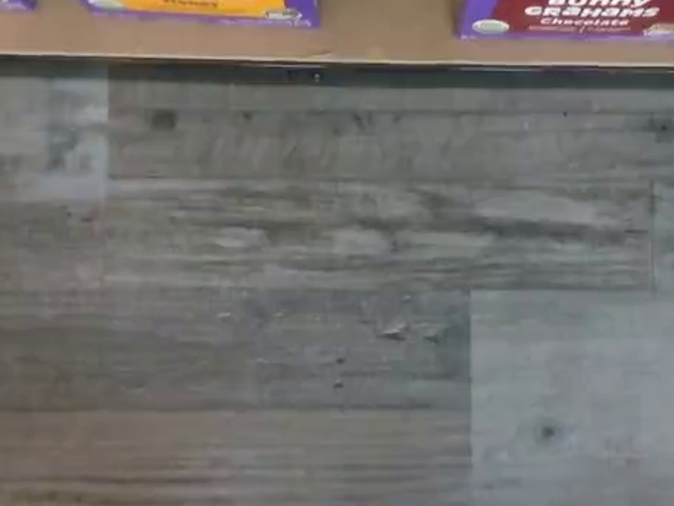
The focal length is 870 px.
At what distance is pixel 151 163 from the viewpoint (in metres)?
0.608

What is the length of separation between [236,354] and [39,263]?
0.482 ft

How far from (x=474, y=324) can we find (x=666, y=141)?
0.598ft

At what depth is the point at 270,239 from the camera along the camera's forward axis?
1.972 feet

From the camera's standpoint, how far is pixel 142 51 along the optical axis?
0.545 metres

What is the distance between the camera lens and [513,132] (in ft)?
1.974

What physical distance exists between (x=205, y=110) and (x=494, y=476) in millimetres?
318

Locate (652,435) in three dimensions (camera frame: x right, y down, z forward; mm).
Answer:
(214, 123, 581)

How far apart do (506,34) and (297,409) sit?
0.278m

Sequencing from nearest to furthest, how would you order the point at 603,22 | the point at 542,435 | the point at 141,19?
the point at 603,22 → the point at 141,19 → the point at 542,435

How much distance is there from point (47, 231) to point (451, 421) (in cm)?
30.3

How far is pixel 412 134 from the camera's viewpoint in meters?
0.604

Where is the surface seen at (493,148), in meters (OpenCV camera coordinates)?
(0.108, -0.072, 0.601)

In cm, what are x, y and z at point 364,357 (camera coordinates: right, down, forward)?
(1.9, 7.1, 59.2)

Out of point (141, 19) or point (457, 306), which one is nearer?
point (141, 19)

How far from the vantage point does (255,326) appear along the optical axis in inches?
23.50

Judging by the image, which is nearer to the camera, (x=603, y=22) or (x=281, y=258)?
(x=603, y=22)

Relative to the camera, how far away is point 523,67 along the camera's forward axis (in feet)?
1.783

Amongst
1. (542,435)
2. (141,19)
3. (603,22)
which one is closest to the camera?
(603,22)

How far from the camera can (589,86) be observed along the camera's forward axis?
0.600m

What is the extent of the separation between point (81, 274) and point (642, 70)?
1.284ft

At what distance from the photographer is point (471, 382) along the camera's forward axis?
0.588 metres

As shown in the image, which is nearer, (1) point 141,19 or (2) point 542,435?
(1) point 141,19
